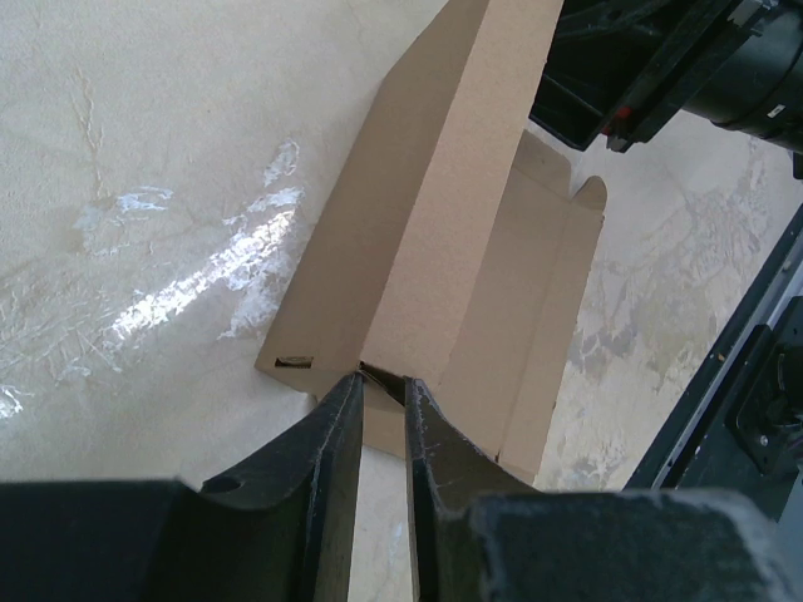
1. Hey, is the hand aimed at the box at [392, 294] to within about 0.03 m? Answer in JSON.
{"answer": true}
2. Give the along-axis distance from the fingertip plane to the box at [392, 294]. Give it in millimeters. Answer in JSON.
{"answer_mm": 22}
